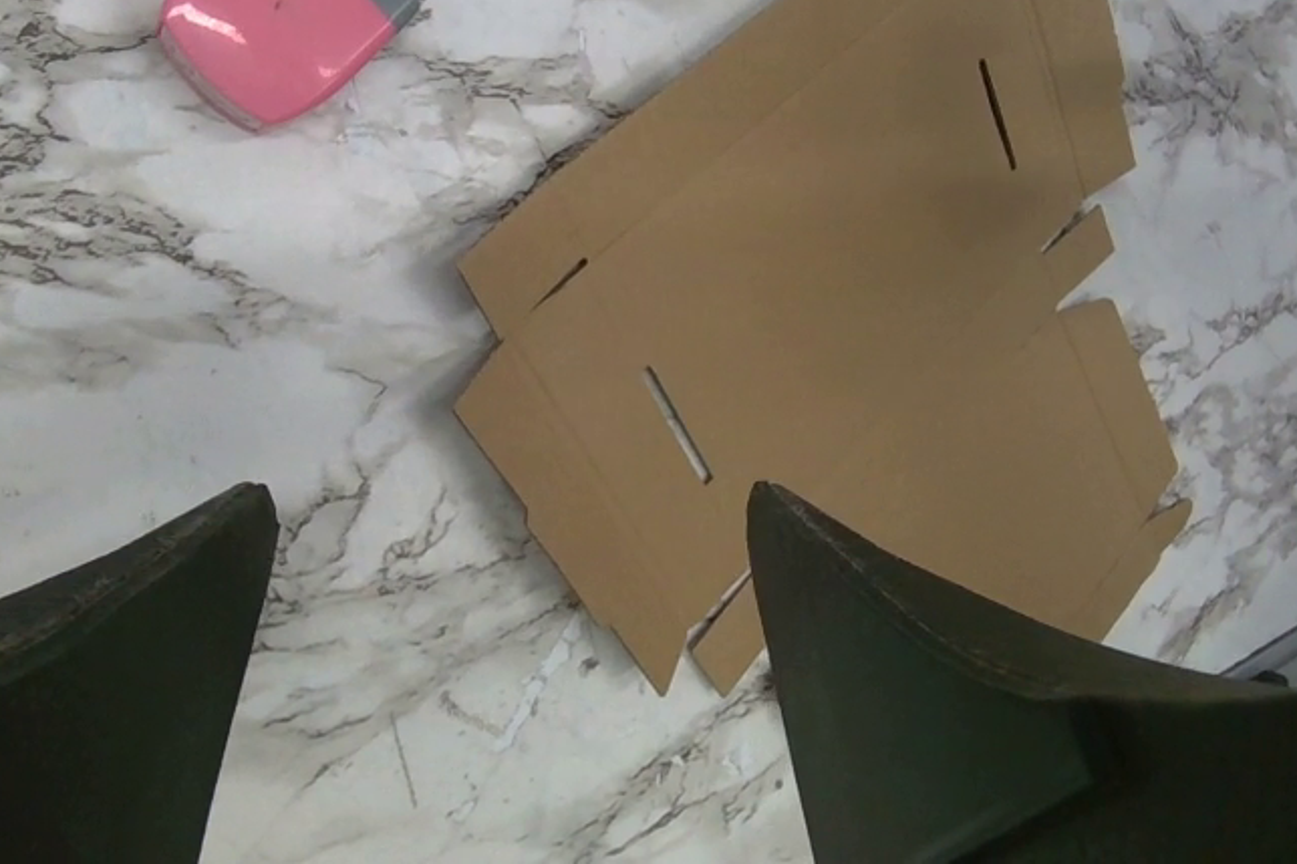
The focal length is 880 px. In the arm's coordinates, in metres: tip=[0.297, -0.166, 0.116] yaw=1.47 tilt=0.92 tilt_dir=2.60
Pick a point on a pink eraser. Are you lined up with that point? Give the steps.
Pink eraser: pixel (282, 9)
Where the gripper would land, going straight down: (337, 437)
Offset right in the image: about -0.018 m
Offset up in the image: about 0.103 m
Image right, in the arm's axes = (cos(yaw), sin(yaw)) = (cos(1.47), sin(1.47)) = (0.101, 0.995)
Image up, in the arm's axes = (-sin(yaw), cos(yaw)) = (-0.995, 0.101)
Move = offset right * image right + offset up * image up = -0.018 * (0.101, 0.995) + 0.103 * (-0.995, 0.101) = (-0.104, -0.008) m
Goal = tip + move = (0.297, -0.166) + (-0.104, -0.008) = (0.193, -0.174) m
Length of the move = sqrt((-0.104)^2 + (-0.008)^2) = 0.104 m
Lined up (within 0.02 m)? 0.104 >= 0.02, so no
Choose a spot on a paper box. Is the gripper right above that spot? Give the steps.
Paper box: pixel (836, 301)
Where the gripper would land, going straight down: (337, 437)
Offset right in the image: about 0.185 m
Offset up in the image: about 0.039 m
Image right, in the arm's axes = (cos(yaw), sin(yaw)) = (cos(1.47), sin(1.47)) = (0.101, 0.995)
Image up, in the arm's axes = (-sin(yaw), cos(yaw)) = (-0.995, 0.101)
Move = offset right * image right + offset up * image up = 0.185 * (0.101, 0.995) + 0.039 * (-0.995, 0.101) = (-0.020, 0.188) m
Goal = tip + move = (0.297, -0.166) + (-0.020, 0.188) = (0.277, 0.022) m
Length of the move = sqrt((-0.020)^2 + 0.188^2) = 0.189 m
Lined up (within 0.02 m)? 0.189 >= 0.02, so no
